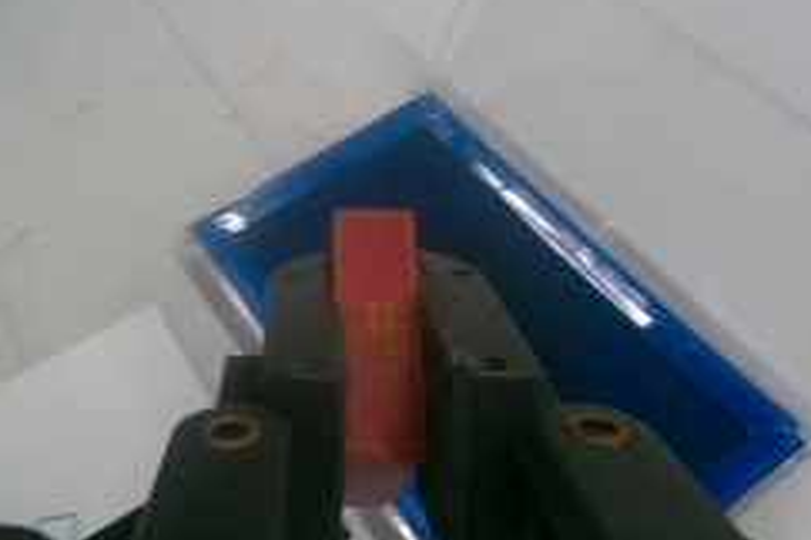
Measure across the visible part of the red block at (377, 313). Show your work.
True size ~ 4.0 cm
Opposite edges: (375, 208), (382, 500)
Size in the image = sqrt((382 - 375)**2 + (500 - 208)**2) = 292 px
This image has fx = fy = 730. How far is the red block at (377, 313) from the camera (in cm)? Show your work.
Depth = focal length * true size / size in the image = 730 * 4.0 / 292 = 10.0 cm
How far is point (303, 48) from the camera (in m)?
0.256
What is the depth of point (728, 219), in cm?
20.7
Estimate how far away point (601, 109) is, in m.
0.231
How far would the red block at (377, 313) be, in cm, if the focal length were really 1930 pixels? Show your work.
Depth = focal length * true size / size in the image = 1930 * 4.0 / 292 = 26.4 cm
